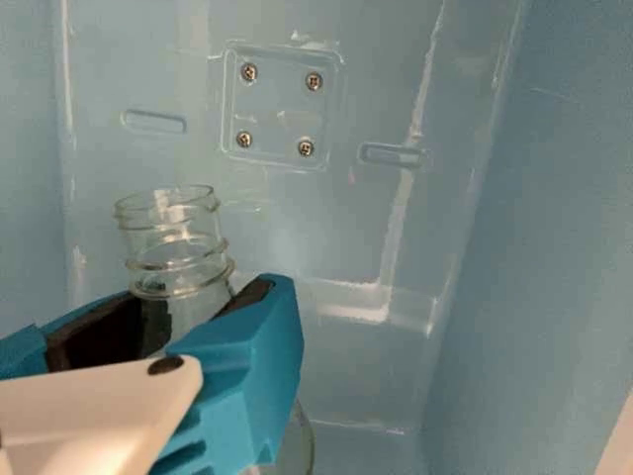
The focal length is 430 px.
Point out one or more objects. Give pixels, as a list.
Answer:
- clear glass flask (173, 232)
- chamber floor (366, 401)

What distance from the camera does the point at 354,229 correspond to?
0.202 meters

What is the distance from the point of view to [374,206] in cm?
19.9
